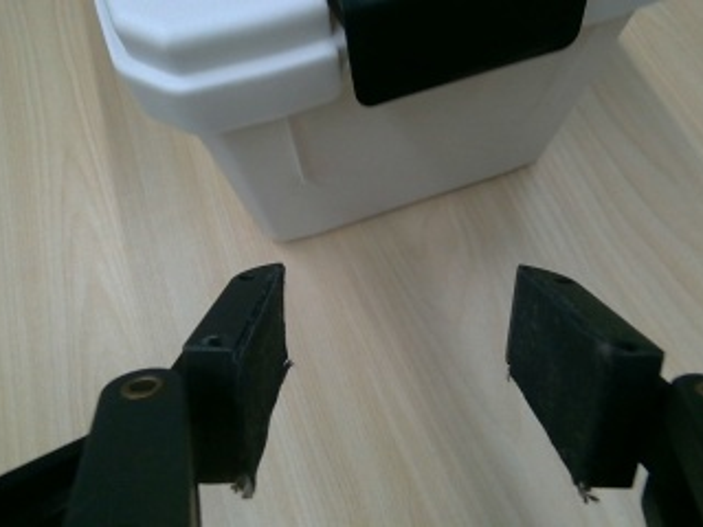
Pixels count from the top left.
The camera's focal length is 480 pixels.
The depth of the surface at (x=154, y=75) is 11.4 cm.
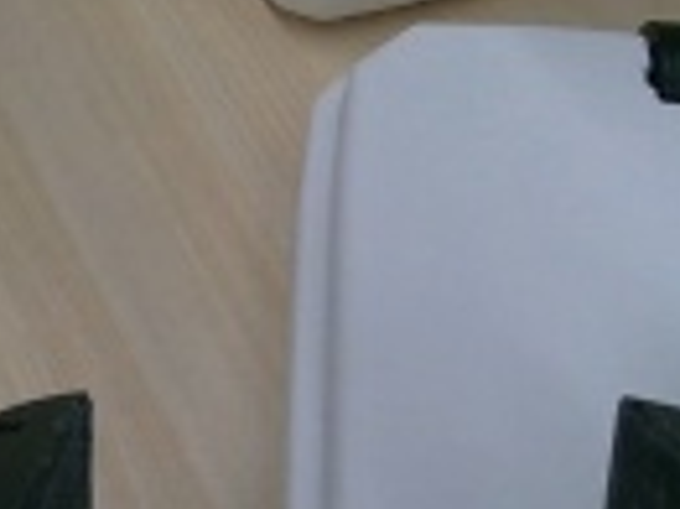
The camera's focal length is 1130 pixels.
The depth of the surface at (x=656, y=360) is 16.5 cm.
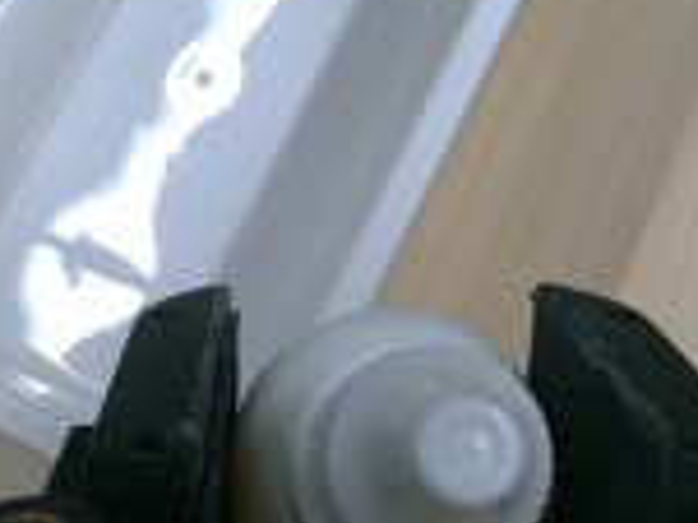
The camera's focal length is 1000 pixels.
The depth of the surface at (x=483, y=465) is 7.6 cm.
